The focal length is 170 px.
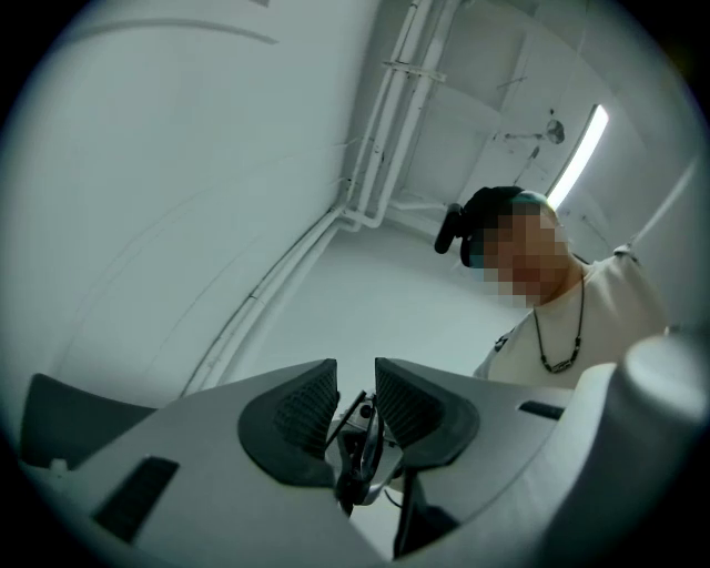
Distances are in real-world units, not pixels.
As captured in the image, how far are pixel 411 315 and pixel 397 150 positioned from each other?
4.291ft

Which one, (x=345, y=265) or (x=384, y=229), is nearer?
(x=345, y=265)

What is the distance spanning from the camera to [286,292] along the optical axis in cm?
103.8

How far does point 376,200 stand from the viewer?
1.565m

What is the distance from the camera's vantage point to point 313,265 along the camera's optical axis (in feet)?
4.326

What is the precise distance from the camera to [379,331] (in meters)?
1.085

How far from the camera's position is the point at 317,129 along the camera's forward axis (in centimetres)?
73.3

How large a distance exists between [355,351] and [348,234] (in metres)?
1.163

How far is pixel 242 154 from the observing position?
1.354ft

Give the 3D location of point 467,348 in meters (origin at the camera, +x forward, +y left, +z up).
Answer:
(1.110, -0.874, -0.535)

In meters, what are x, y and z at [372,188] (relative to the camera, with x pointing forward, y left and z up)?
(1.383, -0.149, 0.831)

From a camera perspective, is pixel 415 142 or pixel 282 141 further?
pixel 415 142

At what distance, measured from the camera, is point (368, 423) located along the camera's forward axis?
17.1cm

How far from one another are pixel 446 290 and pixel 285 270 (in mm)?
1379

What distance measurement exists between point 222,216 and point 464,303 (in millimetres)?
1797

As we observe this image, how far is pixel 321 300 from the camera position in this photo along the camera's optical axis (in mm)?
1137

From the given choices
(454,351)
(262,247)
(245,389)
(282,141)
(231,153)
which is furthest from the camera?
(454,351)
